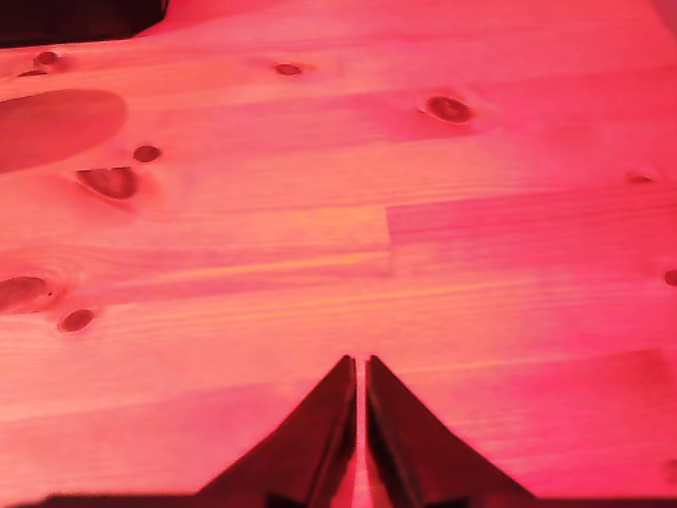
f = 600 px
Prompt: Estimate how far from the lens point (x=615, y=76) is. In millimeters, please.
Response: 364 millimeters.

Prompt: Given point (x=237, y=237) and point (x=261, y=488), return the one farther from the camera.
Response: Point (x=237, y=237).

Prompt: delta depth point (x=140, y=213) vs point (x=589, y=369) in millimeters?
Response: 45 millimeters.

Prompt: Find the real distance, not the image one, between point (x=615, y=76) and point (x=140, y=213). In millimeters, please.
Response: 288 millimeters.

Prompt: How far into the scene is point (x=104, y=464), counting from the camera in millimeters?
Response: 229 millimeters.

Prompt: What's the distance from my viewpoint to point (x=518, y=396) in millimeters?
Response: 246 millimeters.

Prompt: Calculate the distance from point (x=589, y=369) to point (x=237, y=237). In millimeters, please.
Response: 169 millimeters.

